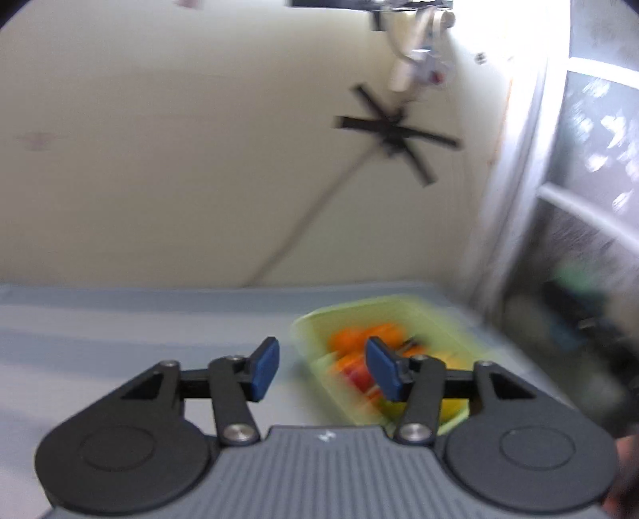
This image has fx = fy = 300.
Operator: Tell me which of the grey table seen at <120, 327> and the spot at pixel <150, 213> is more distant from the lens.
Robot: The spot at pixel <150, 213> sits farther back.
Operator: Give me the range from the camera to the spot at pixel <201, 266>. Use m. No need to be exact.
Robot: It's about 0.39m away.
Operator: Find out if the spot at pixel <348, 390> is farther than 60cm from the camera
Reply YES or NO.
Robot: NO
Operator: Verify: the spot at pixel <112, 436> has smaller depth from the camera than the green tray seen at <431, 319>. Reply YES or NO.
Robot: YES
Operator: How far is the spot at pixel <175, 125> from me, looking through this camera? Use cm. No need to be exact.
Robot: About 29cm from the camera.
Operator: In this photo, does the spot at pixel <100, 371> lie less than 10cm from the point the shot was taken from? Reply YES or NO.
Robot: NO
